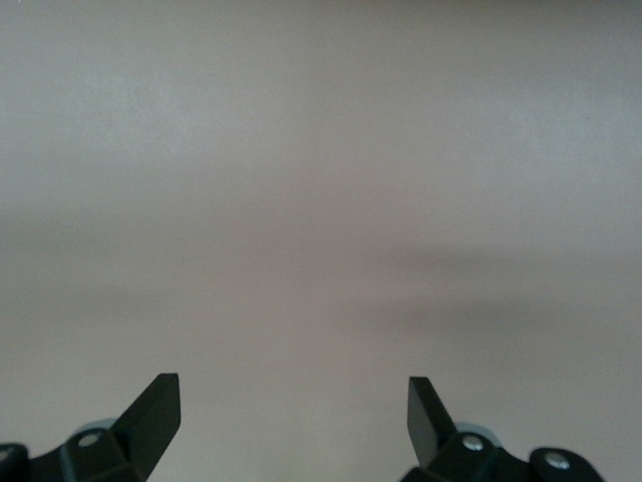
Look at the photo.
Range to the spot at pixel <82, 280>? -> About 21.9 in.
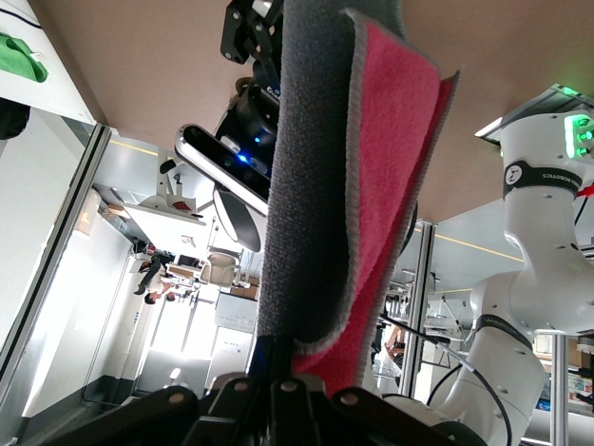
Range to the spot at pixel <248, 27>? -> About 13.8 in.
